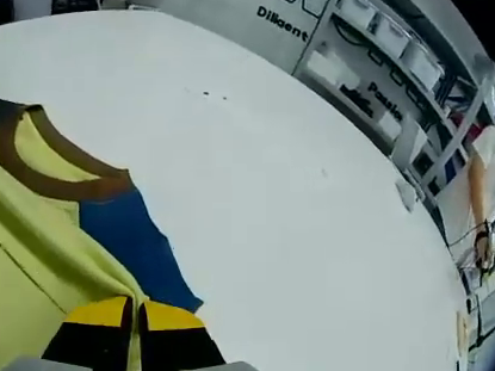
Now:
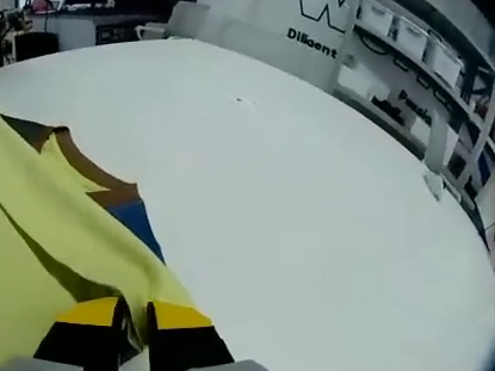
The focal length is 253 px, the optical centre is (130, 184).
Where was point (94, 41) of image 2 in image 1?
[50, 7]
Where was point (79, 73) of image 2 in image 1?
[12, 54]
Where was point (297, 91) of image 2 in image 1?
[269, 79]
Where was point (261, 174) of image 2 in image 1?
[231, 214]
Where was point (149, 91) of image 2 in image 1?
[94, 80]
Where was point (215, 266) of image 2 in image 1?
out of view
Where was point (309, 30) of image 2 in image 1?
[281, 10]
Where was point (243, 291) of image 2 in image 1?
out of view
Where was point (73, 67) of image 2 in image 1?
[8, 46]
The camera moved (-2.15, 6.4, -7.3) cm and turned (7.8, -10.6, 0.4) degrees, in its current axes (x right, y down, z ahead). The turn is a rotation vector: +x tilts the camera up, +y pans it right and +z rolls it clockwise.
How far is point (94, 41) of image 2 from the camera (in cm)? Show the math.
Match in image 1: (50, 7)
Lens distortion: too large to triangulate
Depth: about 189.7 cm
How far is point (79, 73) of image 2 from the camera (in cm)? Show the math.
Match in image 1: (12, 54)
Lens distortion: too large to triangulate
Depth: about 46.5 cm
